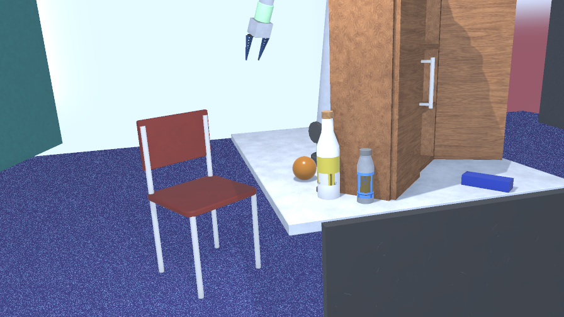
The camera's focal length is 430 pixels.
In terms of distance to the camera, which is greater: the bottle at pixel (328,160) or point (507,23)?
Options: the bottle at pixel (328,160) | point (507,23)
point (507,23)
In terms of distance to the camera, which is greater: point (423,143) or the block at pixel (487,181)?
Options: point (423,143) | the block at pixel (487,181)
point (423,143)
In terms of distance to the camera, which is greater: the ball at pixel (304,168) or point (257,271)?
Options: the ball at pixel (304,168) | point (257,271)
point (257,271)
In terms of distance to the camera, which is greater: point (304,134) or point (218,275)?
Options: point (304,134) | point (218,275)
point (218,275)
How far back from the lens is point (475,129)?
Options: 10 feet | 43 feet | 20 feet | 5 feet
5 feet
Find the distance between point (459,139) and the camera.
Options: 2 feet | 9 feet | 18 feet | 5 feet
5 feet
